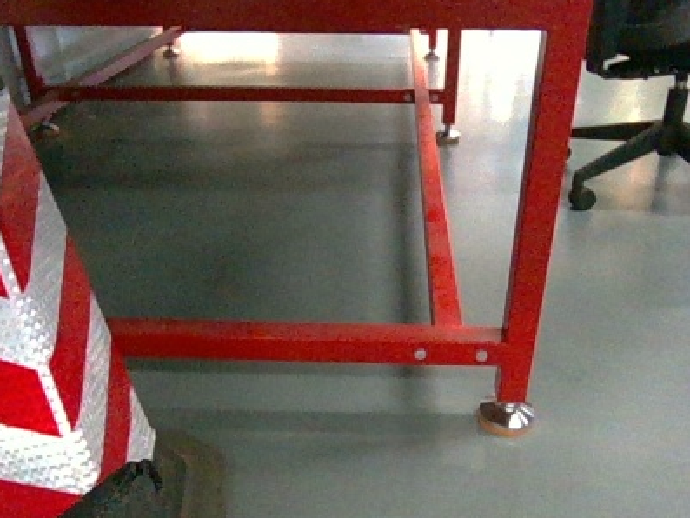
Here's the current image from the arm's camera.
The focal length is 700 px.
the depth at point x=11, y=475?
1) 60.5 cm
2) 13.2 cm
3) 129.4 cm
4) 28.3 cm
1
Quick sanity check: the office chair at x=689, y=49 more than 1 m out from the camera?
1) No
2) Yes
2
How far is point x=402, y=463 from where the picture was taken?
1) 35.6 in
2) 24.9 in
1
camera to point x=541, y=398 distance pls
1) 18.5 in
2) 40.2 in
2
